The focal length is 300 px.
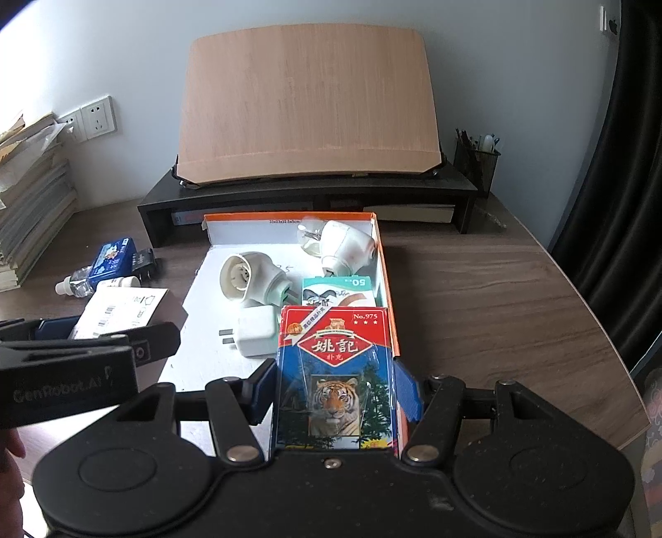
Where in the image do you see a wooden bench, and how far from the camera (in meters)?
(497, 298), 0.333 meters

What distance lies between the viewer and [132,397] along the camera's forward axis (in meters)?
0.081

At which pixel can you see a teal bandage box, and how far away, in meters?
(344, 290), 0.295 meters

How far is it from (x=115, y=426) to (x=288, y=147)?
40.2 centimetres

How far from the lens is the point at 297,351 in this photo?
13.7 cm

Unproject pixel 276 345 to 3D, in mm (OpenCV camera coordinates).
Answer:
(-49, 49, 267)

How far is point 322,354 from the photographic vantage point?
13.7cm

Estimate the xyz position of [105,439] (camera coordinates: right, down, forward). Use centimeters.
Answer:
(-5.2, 3.4, 5.0)

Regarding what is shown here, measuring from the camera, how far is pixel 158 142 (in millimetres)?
488

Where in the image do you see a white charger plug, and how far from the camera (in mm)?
[257,335], 260 mm

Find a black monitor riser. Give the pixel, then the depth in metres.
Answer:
(306, 199), 0.388 metres

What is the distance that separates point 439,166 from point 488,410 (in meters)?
0.387

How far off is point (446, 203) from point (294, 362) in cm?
37.8

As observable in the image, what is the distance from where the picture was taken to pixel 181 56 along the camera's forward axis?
0.383 m

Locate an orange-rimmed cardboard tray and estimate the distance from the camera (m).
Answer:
(383, 265), 0.298 m

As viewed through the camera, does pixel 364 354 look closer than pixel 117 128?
Yes

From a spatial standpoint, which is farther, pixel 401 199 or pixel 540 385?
pixel 401 199

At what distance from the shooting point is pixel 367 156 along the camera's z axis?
0.382 metres

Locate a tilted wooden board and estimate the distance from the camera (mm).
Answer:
(308, 99), 377 mm

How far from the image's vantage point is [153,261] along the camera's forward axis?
0.356 metres

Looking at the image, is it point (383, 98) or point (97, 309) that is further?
point (383, 98)

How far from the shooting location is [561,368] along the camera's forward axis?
257 mm

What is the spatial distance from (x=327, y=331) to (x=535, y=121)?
687mm
